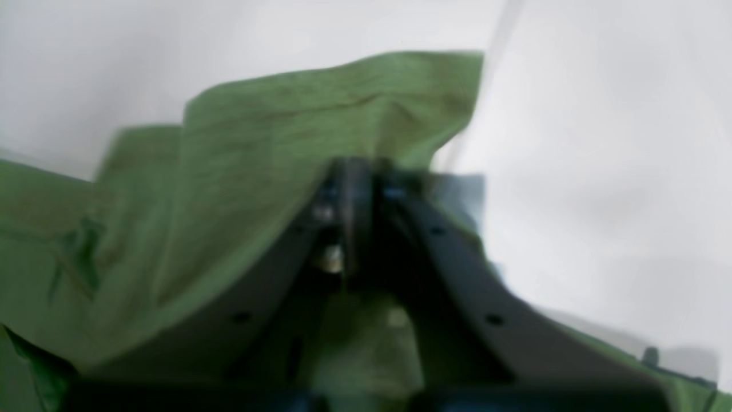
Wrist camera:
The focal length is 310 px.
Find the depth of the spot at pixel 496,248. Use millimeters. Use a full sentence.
The distance between the lens and the spot at pixel 496,248 is 114 millimeters.
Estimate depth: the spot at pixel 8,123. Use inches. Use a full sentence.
The estimated depth of the spot at pixel 8,123 from the camera is 6.1 inches.
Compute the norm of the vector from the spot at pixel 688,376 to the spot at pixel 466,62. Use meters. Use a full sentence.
The vector from the spot at pixel 688,376 to the spot at pixel 466,62 has a length of 0.135 meters.
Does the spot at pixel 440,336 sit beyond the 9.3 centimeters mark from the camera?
no
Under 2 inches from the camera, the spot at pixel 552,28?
no
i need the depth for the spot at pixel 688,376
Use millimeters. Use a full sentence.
The spot at pixel 688,376 appears at a camera distance of 108 millimeters.
